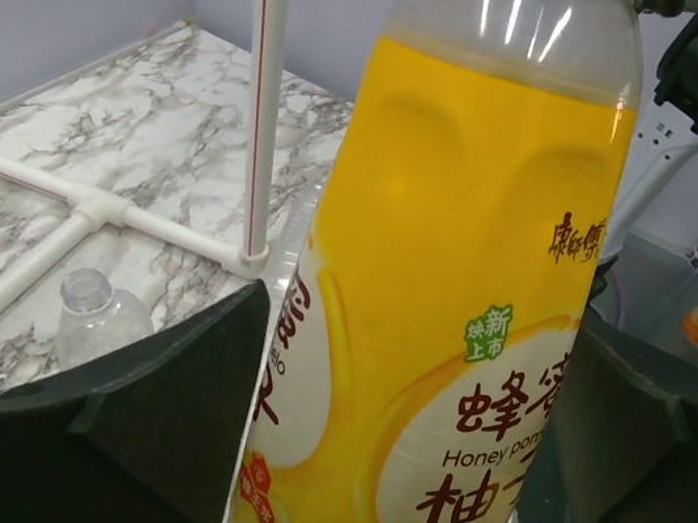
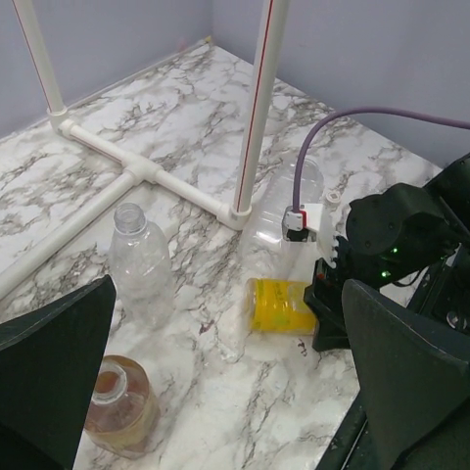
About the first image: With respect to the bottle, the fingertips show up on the right side of the frame.
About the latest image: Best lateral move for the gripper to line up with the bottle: left.
